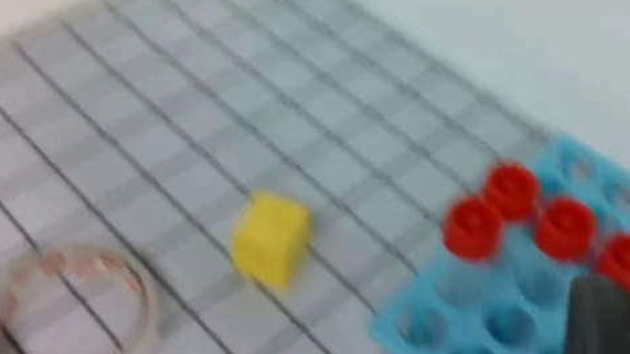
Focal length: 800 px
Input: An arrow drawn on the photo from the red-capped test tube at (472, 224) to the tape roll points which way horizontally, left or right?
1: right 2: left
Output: 2
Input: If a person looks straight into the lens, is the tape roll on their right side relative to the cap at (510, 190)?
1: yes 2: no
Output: 1
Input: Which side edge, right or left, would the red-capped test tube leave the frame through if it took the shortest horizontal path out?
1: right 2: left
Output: 1
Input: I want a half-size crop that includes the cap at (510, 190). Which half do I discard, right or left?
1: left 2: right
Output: 1
